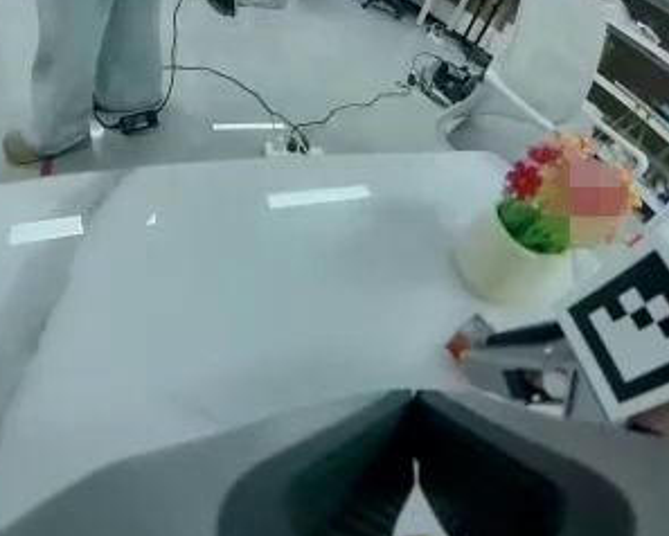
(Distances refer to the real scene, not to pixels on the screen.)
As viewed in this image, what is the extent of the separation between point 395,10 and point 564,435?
13.655 ft

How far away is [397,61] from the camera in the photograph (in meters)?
2.033

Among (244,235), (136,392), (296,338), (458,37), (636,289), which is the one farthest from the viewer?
(458,37)

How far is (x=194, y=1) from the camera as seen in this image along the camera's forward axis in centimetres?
173.7

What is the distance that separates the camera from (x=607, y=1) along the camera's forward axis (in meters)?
1.499

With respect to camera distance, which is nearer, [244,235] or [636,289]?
[636,289]

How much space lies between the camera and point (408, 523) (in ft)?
0.702

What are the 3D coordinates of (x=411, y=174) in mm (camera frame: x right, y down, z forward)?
(105, -130, 452)

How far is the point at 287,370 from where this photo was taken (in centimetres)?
26.0

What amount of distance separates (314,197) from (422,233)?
133 millimetres

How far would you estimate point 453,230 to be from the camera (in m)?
0.407

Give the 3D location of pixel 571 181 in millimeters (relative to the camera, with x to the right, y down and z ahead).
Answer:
(187, -67, 222)

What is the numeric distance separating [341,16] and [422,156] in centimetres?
262.3

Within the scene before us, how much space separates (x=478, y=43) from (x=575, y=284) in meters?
3.692

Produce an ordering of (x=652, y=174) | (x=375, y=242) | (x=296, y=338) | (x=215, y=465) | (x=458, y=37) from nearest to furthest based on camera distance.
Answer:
(x=215, y=465), (x=296, y=338), (x=375, y=242), (x=652, y=174), (x=458, y=37)

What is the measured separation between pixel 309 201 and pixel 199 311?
0.546 feet

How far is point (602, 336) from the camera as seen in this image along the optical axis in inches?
4.64

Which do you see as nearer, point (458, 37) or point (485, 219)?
point (485, 219)

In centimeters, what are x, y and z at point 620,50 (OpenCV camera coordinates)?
(227.1, -176.2, 178.8)

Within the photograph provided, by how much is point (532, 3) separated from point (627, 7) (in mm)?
2766

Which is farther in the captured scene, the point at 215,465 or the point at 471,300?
the point at 471,300

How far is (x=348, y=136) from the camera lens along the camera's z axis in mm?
1271

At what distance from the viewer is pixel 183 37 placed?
4.620ft
